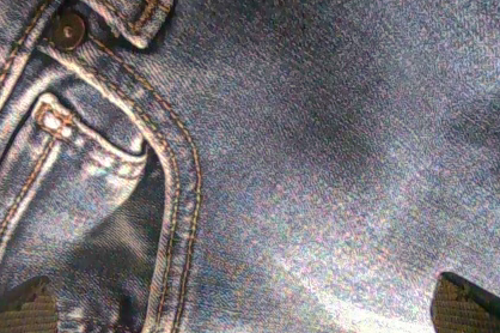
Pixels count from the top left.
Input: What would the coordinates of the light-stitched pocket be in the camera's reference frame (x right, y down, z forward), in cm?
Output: (-6.1, 0.6, 13.1)
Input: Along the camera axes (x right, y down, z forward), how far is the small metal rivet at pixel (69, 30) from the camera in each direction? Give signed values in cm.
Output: (-5.3, -3.8, 11.5)
